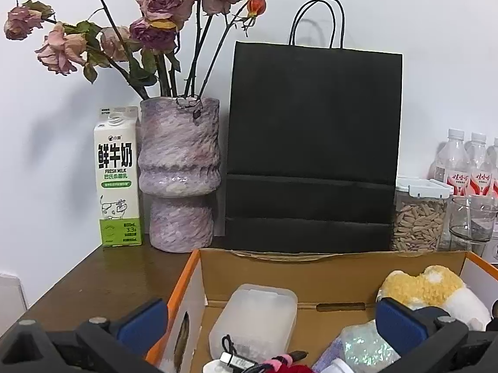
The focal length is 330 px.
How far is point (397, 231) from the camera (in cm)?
50.9
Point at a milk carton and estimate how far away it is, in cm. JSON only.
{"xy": [117, 186], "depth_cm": 49.4}
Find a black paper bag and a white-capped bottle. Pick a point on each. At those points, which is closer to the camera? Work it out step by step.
Black paper bag: pixel (312, 145), depth ≈ 46.7 cm
White-capped bottle: pixel (341, 372), depth ≈ 20.0 cm
Compare the depths: 20.0 < 46.7
Answer: white-capped bottle
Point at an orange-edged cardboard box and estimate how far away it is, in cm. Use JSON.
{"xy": [331, 272], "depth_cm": 35.5}
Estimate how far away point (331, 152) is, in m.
0.47
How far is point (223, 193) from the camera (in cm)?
55.3
